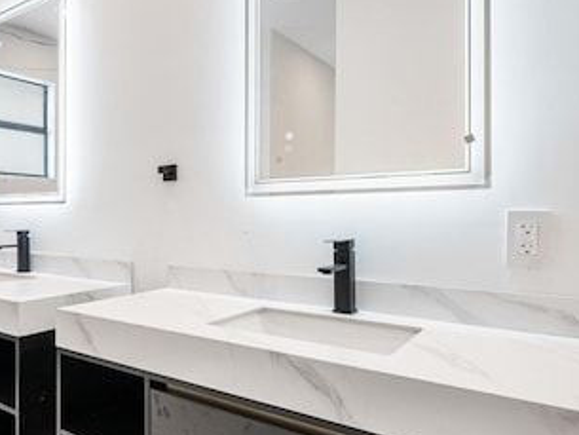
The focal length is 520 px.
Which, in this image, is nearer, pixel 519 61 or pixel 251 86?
pixel 519 61

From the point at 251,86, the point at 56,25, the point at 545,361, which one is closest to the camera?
the point at 545,361

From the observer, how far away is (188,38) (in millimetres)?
1809

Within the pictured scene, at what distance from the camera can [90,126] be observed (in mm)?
2051

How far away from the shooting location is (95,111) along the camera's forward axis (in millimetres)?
2035

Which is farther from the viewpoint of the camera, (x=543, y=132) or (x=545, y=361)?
(x=543, y=132)

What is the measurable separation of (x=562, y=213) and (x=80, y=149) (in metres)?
1.68

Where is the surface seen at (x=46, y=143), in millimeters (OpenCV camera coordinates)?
(-1129, -348, 2205)

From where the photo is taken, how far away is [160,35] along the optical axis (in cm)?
187

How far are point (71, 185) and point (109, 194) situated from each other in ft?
0.78

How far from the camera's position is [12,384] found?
1674mm

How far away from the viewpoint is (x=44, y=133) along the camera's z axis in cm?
222

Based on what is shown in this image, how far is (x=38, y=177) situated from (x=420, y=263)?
5.61 ft

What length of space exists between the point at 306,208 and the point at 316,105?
0.32 metres

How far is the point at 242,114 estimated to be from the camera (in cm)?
172

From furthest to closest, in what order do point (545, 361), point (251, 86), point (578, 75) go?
point (251, 86)
point (578, 75)
point (545, 361)

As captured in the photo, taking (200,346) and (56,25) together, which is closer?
(200,346)

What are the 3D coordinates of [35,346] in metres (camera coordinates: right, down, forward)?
(-0.83, 0.43, 1.55)

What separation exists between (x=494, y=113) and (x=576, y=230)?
0.32m

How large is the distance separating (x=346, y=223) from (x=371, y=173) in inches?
6.1

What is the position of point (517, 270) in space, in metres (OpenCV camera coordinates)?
(0.51, 0.12, 1.39)

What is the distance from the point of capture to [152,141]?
6.19 ft

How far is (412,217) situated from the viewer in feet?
4.91
